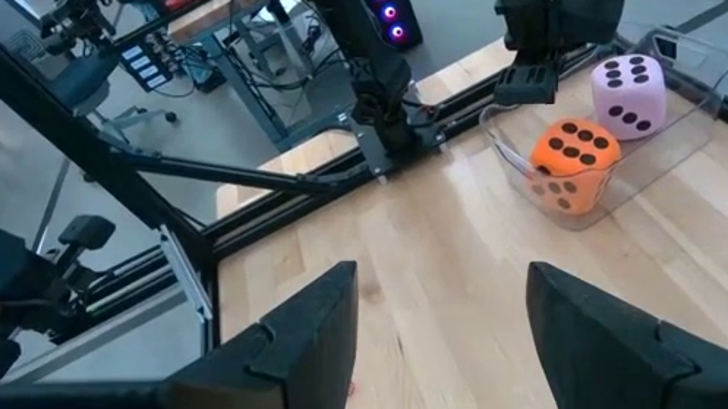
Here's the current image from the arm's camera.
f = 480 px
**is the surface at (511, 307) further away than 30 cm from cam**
yes

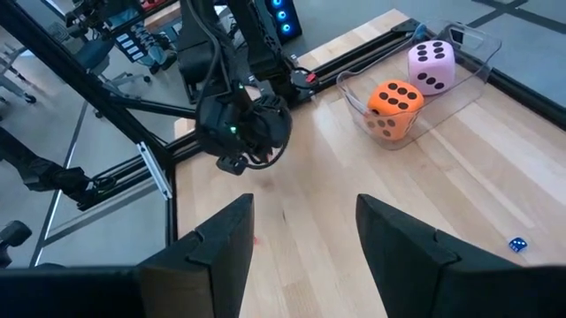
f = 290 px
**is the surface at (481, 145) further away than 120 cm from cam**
no

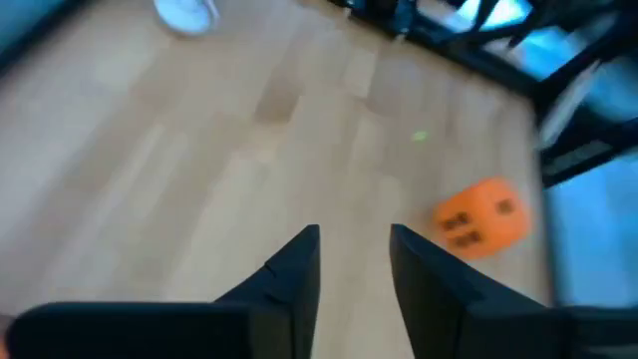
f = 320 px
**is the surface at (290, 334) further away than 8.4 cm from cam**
no

